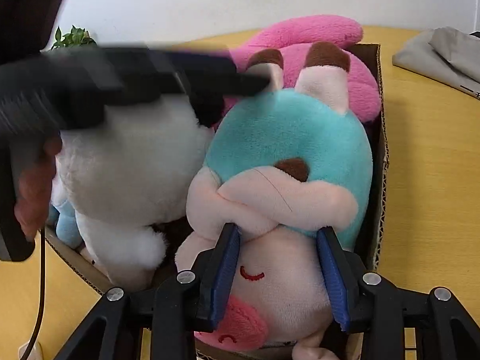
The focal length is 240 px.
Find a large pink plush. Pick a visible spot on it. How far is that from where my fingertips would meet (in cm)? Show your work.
Where the fingertips would meet: pixel (278, 236), depth ≈ 12.9 cm
Large pink plush: pixel (320, 54), depth ≈ 12.5 cm
Ahead = object depth - fingertip depth = 12.5 - 12.9 = -0.4 cm
Right of the fingertips ≈ 2.3 cm
Down from the fingertips ≈ -10.1 cm
Distance = √(ahead² + right² + down²) = √((-0.4)² + 2.3² + (-10.1)²) = 10.4 cm
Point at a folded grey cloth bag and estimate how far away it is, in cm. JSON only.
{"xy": [474, 70], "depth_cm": 30.6}
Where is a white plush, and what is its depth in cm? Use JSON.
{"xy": [129, 165], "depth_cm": 14.1}
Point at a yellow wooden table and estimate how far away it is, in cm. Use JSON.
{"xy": [478, 213], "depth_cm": 18.2}
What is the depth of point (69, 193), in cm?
12.6
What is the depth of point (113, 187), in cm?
14.0
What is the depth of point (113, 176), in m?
0.14
